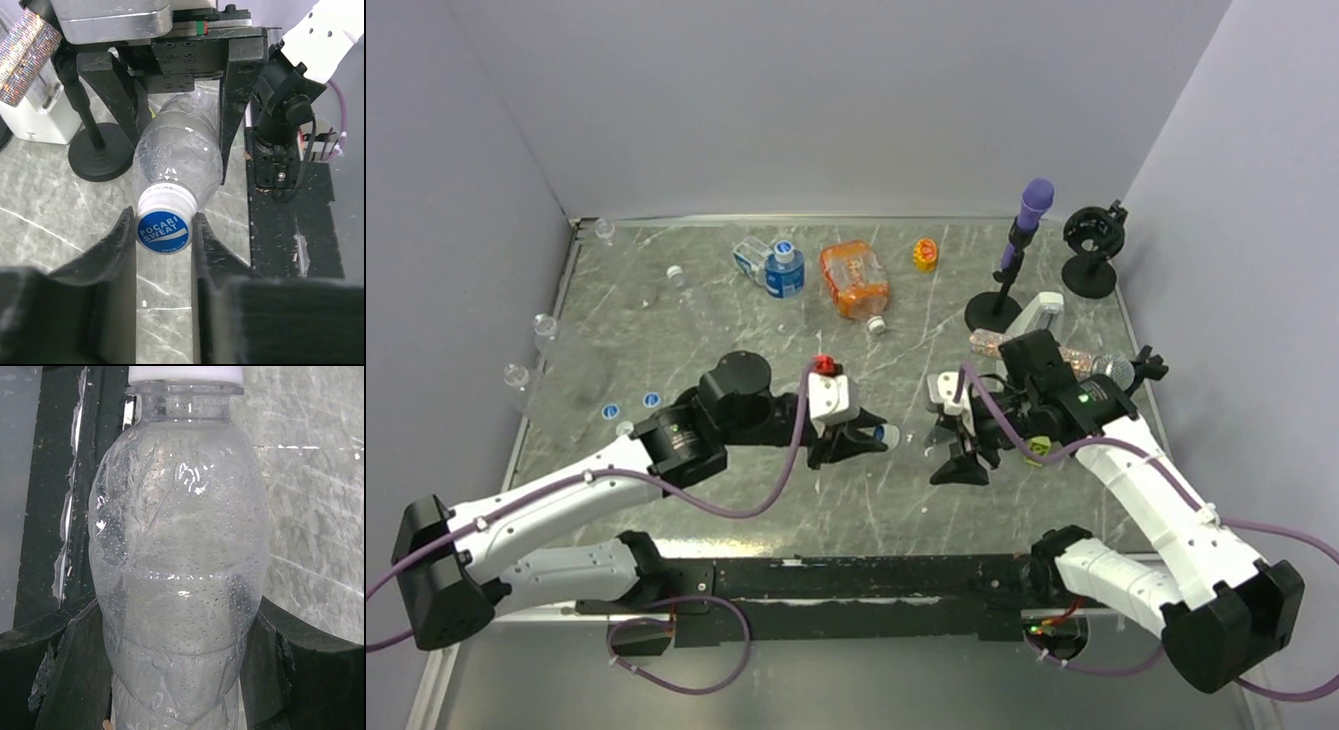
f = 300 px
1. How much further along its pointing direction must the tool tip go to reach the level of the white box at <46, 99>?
Roughly 29.9 cm
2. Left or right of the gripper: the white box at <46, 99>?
Left
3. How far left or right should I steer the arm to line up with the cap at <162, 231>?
0.1 cm left
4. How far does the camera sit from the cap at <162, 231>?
Roughly 11.4 cm
